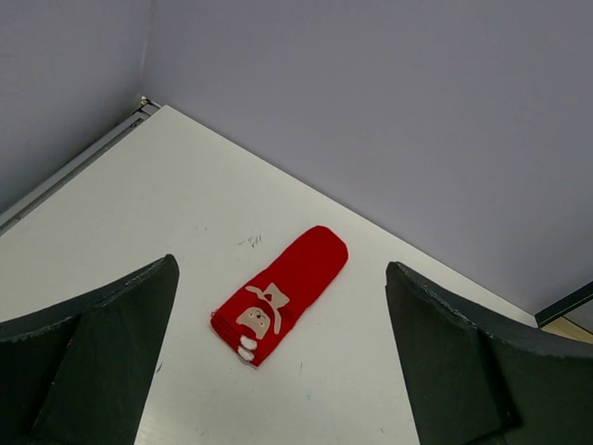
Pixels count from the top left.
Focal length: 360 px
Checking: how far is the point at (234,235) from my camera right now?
52.7 cm
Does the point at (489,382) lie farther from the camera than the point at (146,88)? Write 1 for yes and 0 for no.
0
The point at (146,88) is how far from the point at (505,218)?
64.4 cm
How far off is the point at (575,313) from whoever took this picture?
63.3 cm
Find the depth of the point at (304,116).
57.8 cm
